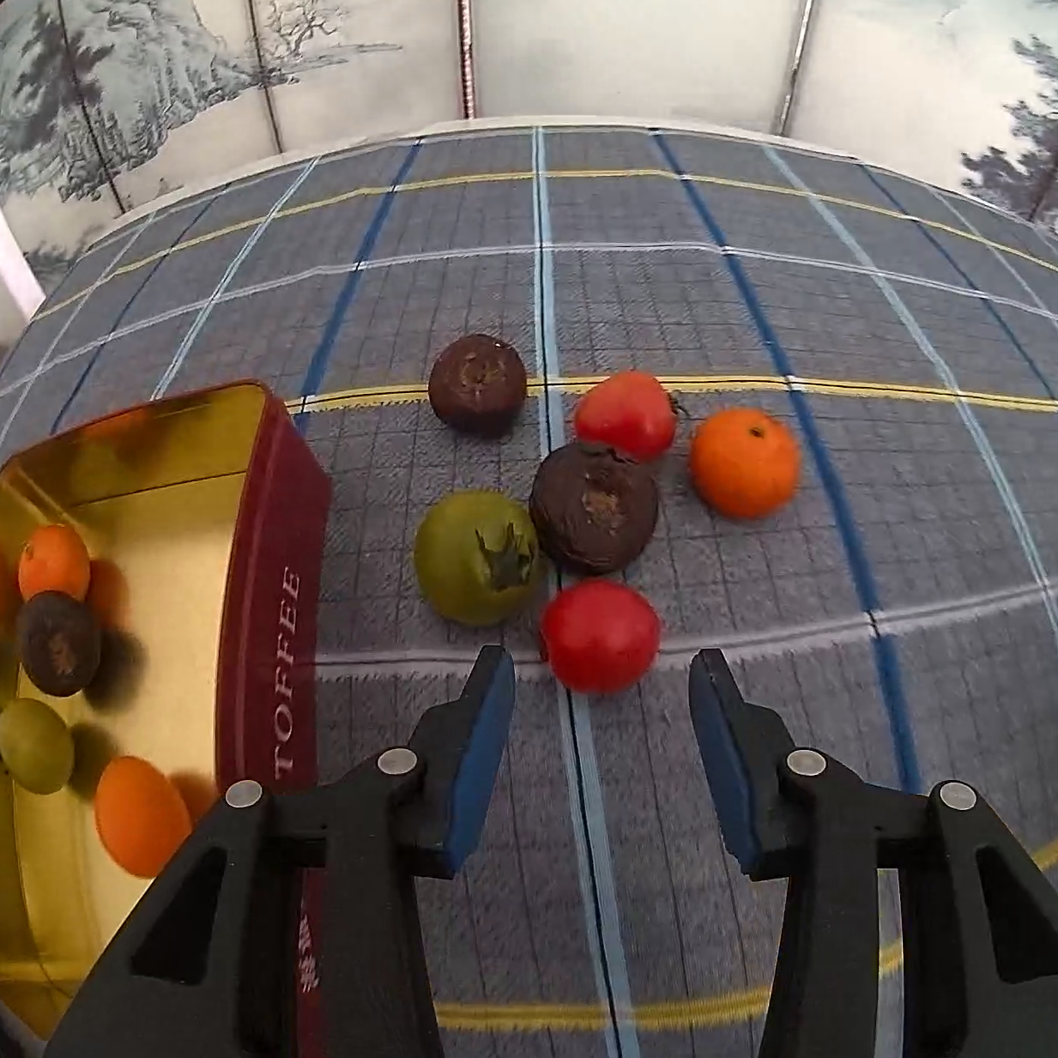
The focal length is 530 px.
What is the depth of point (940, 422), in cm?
21.1
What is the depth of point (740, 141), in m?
0.380
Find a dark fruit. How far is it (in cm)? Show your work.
Position in the image: (594, 502)
Endpoints: (530, 497), (656, 521)
Span in pixels = sqrt((656 - 530)**2 + (521 - 497)**2) = 128 px
Actual span ~ 3.7 cm
Depth = focal length * actual span / span in pixels = 530 * 3.7 / 128 = 15.3 cm
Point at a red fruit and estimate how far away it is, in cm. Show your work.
Position in the image: (598, 630)
Endpoints: (541, 636), (660, 636)
Span in pixels = 660 - 541 = 119 px
Actual span ~ 3.0 cm
Depth = focal length * actual span / span in pixels = 530 * 3.0 / 119 = 13.4 cm
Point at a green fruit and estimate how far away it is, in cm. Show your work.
Position in the image: (479, 564)
Endpoints: (459, 492), (495, 623)
Span in pixels = sqrt((495 - 459)**2 + (623 - 492)**2) = 136 px
Actual span ~ 3.6 cm
Depth = focal length * actual span / span in pixels = 530 * 3.6 / 136 = 14.0 cm
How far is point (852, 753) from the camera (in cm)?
13.7
